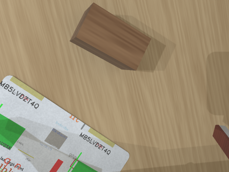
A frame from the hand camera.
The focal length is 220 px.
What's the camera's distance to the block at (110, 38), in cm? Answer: Approx. 11cm
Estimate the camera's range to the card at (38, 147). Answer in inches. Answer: Approx. 5in
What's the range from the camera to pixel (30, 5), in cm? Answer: Approx. 11cm
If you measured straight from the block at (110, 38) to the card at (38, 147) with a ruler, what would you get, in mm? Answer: Approx. 70mm
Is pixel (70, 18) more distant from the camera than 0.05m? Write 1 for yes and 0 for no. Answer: 1
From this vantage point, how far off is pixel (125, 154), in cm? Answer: Approx. 14cm
